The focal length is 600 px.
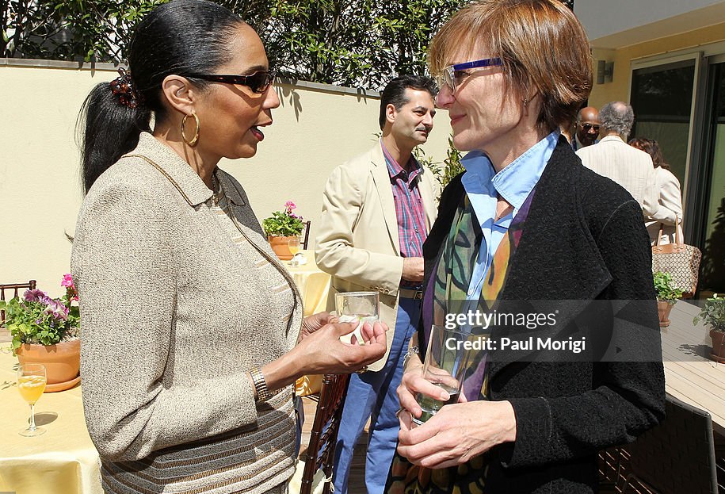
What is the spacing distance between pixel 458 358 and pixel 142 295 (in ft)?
2.11

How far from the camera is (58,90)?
6346 millimetres

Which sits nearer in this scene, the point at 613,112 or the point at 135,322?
the point at 135,322

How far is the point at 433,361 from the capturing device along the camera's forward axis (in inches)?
47.9

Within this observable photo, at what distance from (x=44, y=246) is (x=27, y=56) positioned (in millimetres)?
2756

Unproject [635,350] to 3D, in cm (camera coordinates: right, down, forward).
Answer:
(54, 20, 120)

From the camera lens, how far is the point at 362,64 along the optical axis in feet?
27.9

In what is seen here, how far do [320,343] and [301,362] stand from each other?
0.06 metres

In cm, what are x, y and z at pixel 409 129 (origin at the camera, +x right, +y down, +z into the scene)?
(26, -65, 335)

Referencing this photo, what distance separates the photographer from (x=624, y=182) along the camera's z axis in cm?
480

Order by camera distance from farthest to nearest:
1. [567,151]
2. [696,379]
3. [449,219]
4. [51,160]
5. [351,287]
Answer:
[51,160]
[351,287]
[696,379]
[449,219]
[567,151]

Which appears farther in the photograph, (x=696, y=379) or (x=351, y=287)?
(x=351, y=287)

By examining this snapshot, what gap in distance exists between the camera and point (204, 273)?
4.36ft

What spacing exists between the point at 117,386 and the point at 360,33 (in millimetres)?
8252

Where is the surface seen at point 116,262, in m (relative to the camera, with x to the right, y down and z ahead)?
(-0.49, 0.03, 1.19)

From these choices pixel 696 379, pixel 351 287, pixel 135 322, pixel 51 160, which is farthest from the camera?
pixel 51 160

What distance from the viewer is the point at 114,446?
1218 millimetres

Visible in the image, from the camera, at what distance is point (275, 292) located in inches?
58.1

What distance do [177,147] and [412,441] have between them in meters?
0.89

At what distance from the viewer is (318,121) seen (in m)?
7.58

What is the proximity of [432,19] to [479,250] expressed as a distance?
8701 millimetres

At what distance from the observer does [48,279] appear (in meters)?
6.50

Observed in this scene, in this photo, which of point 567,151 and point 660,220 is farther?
point 660,220
